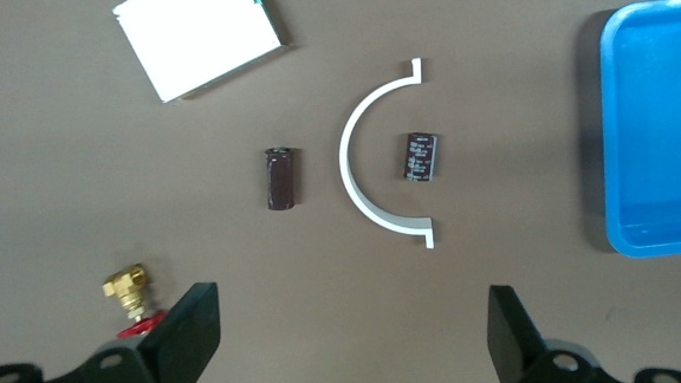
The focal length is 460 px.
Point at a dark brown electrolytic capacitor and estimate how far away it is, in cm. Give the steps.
Position in the image: (279, 157)
Edges: (279, 148), (281, 209)
Span in pixels = √((281 − 279)² + (209 − 148)²) = 61 px
Physical span ≈ 6.4 cm
Depth = focal length × physical span / span in pixels = 460 × 6.4 / 61 = 48.3 cm
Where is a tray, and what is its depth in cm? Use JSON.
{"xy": [679, 57], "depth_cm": 47.3}
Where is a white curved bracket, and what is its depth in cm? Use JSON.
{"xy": [416, 226], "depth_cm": 48.8}
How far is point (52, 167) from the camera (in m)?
0.497
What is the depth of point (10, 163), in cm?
49.6
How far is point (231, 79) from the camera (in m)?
0.481
